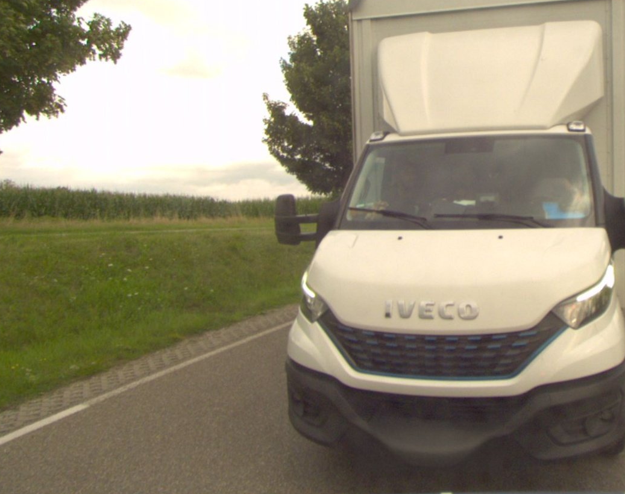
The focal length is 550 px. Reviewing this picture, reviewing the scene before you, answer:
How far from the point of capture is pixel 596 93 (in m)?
3.95

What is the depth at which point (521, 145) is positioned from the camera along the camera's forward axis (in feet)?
11.9

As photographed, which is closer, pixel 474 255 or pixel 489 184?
pixel 474 255

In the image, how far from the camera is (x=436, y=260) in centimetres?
280

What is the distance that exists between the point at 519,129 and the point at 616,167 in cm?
111

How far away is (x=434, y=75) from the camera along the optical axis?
4323 millimetres

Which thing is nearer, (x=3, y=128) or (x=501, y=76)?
(x=501, y=76)

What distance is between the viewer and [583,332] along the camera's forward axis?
8.25 ft

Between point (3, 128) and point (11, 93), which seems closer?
point (11, 93)

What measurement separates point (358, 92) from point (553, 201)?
2081mm

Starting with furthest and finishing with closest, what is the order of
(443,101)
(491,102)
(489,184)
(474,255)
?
(489,184), (443,101), (491,102), (474,255)

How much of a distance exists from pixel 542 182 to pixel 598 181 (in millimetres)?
619

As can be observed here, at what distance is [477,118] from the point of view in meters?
3.85

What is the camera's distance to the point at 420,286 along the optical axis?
115 inches

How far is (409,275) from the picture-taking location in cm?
306

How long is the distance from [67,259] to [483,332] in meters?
8.68

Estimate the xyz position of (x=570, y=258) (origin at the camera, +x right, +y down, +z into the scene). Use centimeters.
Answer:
(142, 7, 274)

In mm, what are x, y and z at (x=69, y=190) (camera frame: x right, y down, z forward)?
(-11877, -3102, 32976)

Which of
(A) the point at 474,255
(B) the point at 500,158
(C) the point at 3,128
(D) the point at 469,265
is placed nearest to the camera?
(A) the point at 474,255

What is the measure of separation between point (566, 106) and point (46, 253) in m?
8.65

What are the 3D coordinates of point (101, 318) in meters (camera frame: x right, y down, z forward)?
(-2.77, 1.00, 8.91)

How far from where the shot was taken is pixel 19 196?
92.3 feet

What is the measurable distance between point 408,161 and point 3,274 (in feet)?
23.8
